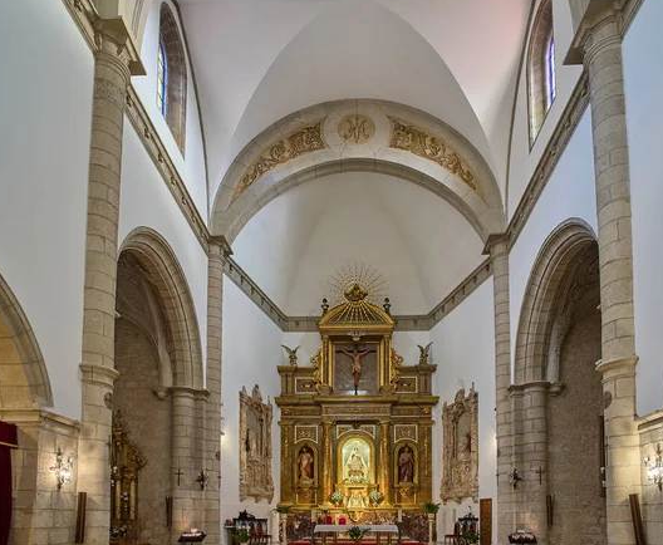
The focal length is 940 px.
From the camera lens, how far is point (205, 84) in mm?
20165

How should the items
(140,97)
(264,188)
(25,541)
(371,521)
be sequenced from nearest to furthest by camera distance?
1. (25,541)
2. (140,97)
3. (264,188)
4. (371,521)

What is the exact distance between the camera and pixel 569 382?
18967 mm

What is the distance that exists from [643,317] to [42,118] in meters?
7.45

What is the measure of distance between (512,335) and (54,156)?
466 inches

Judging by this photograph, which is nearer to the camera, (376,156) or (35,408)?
(35,408)

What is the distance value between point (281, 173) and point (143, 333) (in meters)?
5.69

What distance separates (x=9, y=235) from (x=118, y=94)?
3.98m

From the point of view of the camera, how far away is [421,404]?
2899 centimetres

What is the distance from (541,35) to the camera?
717 inches

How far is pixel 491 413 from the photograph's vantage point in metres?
22.0

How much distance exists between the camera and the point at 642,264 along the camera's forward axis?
11.3 metres

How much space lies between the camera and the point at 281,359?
29.7m

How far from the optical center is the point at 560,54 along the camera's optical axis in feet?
51.7

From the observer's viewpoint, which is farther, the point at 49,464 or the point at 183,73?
the point at 183,73

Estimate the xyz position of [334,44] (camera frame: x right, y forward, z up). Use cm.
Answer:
(7, 2039, 492)

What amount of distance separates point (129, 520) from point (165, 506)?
739 millimetres

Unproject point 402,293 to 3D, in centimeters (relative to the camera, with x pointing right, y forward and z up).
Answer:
(228, 3024, -66)

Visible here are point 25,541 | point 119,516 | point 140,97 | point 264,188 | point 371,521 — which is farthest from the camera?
point 371,521

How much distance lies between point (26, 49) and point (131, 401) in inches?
419

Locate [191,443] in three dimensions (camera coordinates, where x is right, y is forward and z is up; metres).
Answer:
(-2.90, 19.58, -3.55)

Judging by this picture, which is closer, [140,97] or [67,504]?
[67,504]

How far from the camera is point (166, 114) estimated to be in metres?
18.2
